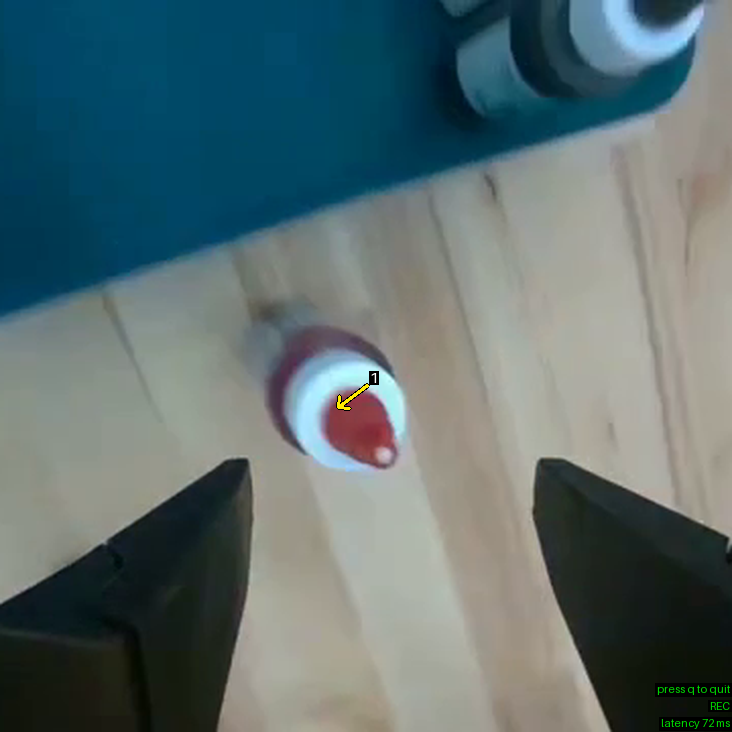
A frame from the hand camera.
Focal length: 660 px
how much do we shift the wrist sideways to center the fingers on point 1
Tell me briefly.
Around 9 mm left.
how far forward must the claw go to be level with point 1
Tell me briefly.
Something like 44 mm.
